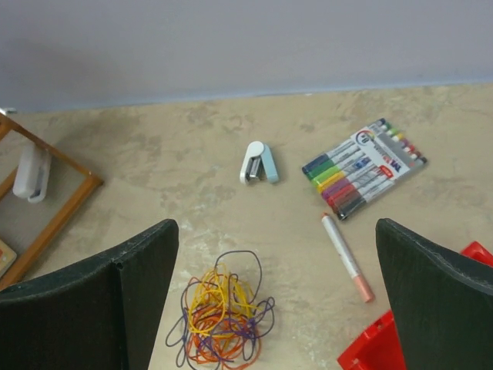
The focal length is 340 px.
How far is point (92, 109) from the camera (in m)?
0.68
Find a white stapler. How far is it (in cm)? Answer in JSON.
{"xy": [258, 159], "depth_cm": 49.3}
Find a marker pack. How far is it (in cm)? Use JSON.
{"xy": [358, 169], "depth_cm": 45.7}
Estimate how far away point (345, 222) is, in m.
0.44
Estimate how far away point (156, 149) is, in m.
0.58
